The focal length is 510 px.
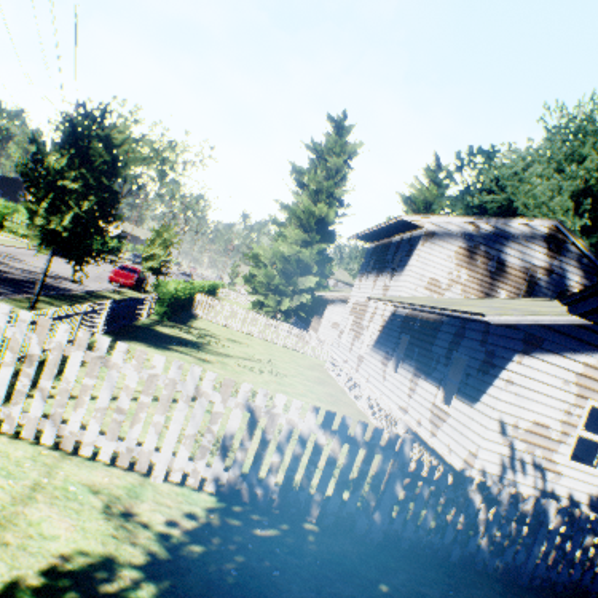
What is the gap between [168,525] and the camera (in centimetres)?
693

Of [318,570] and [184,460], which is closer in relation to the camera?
[318,570]

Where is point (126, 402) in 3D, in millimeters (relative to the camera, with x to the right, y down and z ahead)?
(-2664, 1632, 8036)

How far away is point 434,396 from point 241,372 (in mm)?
8459

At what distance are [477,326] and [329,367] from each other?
17459 mm

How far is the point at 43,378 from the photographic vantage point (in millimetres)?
7909

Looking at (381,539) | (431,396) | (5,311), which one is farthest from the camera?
(431,396)

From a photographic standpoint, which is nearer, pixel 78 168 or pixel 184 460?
pixel 184 460

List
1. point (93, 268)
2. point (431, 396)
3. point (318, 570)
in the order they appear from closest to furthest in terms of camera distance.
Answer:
point (318, 570) < point (431, 396) < point (93, 268)

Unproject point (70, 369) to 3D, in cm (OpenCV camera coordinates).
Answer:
(-346, 109, 794)

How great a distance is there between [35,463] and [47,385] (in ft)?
3.78

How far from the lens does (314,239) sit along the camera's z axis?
163 feet

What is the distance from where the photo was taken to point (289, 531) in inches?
312

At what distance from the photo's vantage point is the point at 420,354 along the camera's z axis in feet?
54.6

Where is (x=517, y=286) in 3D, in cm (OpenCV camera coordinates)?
(945, -52, 2155)

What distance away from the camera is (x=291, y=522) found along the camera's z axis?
829 cm

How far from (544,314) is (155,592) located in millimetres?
8896

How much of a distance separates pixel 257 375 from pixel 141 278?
18.9 m

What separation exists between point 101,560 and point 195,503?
2231 mm

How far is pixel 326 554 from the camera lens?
759cm

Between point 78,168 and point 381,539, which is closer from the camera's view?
point 381,539

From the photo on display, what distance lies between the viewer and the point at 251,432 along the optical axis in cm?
823

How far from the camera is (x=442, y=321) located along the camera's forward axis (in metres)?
15.8
